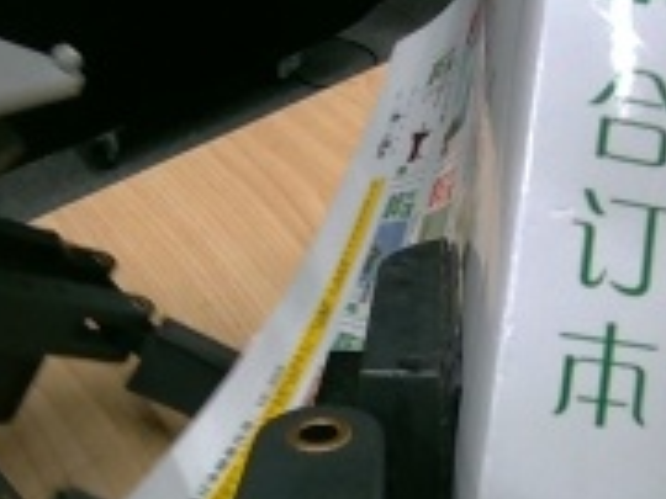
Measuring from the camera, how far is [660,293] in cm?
6.5

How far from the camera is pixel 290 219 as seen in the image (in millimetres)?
343

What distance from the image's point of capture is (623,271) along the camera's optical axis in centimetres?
6.5

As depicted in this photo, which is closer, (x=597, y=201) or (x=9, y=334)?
(x=597, y=201)

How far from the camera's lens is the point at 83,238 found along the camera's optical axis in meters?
0.359

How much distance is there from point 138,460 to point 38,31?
1146 mm

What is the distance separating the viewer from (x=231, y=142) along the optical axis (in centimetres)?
39.9

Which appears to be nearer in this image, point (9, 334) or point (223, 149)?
point (9, 334)

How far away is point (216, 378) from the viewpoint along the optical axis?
24.2cm

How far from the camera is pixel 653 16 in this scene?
0.067m

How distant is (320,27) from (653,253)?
5.128 ft

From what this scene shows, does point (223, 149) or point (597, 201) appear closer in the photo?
point (597, 201)

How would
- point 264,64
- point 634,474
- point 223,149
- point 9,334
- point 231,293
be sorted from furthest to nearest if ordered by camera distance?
point 264,64
point 223,149
point 231,293
point 9,334
point 634,474

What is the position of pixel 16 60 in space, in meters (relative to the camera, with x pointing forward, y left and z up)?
(0.196, 0.071, 0.043)

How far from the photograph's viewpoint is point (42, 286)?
0.234 m

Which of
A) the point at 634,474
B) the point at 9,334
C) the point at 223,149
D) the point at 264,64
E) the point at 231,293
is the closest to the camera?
the point at 634,474

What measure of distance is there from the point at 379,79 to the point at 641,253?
365 millimetres

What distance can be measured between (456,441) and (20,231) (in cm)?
20.0

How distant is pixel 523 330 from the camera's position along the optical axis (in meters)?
0.066

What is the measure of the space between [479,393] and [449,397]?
11 millimetres

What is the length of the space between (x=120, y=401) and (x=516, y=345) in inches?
9.25

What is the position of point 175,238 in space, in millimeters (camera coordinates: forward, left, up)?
(347, 63, 5)

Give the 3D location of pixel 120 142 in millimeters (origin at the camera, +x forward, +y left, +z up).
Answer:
(1472, 363, 187)
